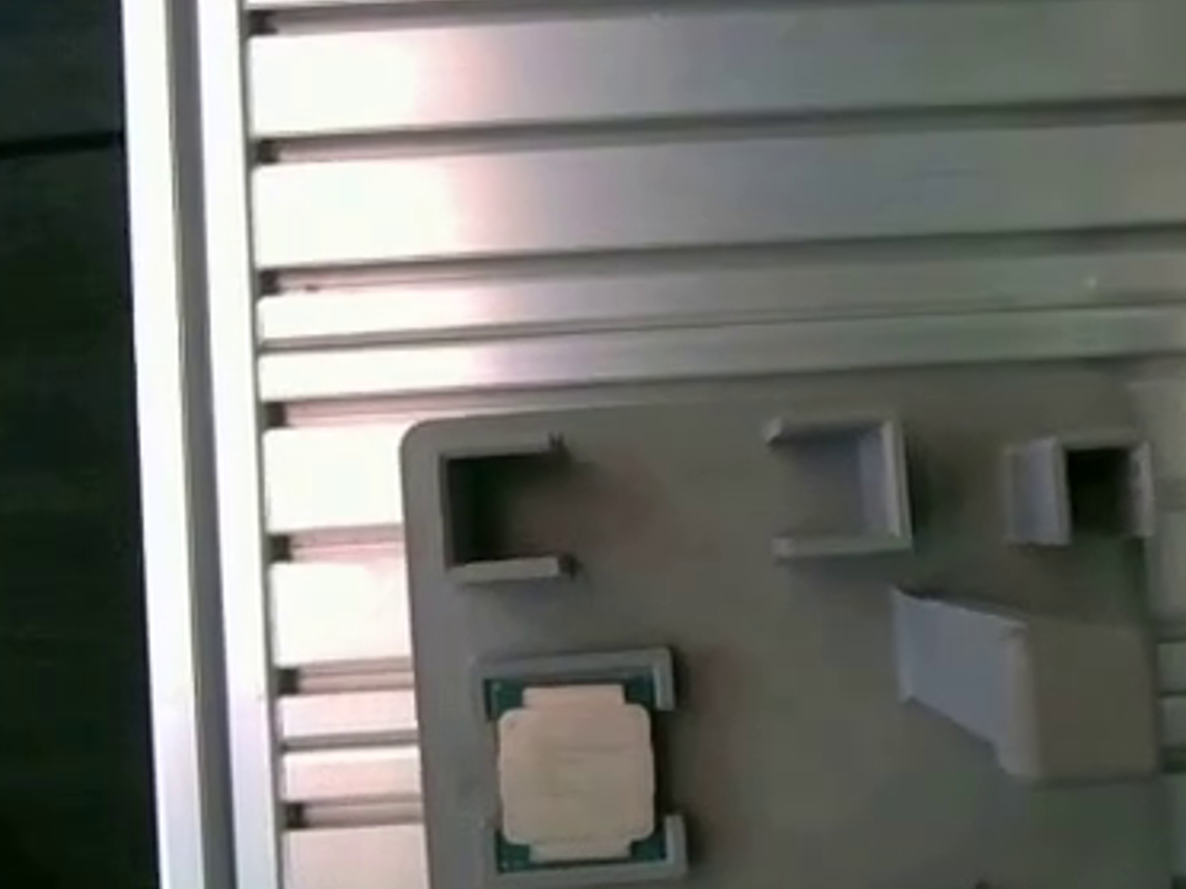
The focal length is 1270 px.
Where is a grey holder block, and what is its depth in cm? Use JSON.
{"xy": [1056, 689], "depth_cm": 23.4}
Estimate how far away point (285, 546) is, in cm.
38.2
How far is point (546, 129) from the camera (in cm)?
38.5
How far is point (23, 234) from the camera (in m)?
1.230
